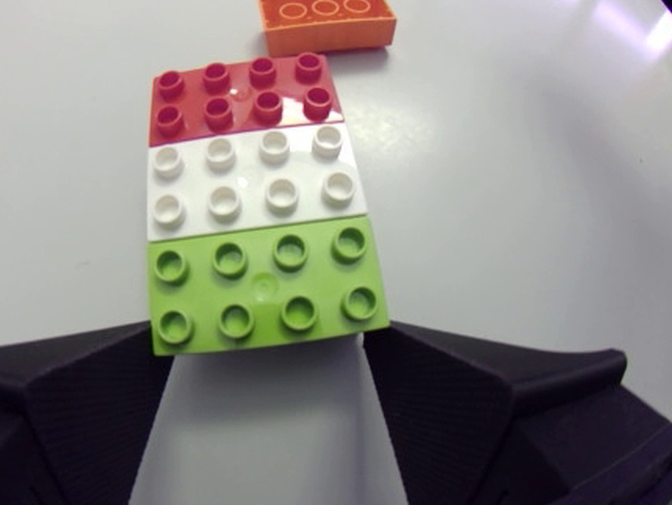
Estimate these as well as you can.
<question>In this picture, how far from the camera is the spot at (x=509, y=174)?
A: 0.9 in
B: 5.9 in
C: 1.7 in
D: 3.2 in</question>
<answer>B</answer>
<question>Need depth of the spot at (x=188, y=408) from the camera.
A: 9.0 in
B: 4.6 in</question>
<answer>B</answer>
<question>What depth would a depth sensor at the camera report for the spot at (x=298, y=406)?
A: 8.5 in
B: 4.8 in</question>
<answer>B</answer>
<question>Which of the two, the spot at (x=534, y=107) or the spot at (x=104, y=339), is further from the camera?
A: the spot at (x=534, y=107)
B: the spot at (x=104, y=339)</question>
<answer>A</answer>
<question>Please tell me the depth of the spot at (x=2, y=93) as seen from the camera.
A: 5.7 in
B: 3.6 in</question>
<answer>A</answer>
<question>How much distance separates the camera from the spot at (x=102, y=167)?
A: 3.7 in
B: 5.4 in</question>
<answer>B</answer>
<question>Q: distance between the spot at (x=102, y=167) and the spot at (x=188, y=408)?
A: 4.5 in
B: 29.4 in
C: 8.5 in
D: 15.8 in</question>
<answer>A</answer>
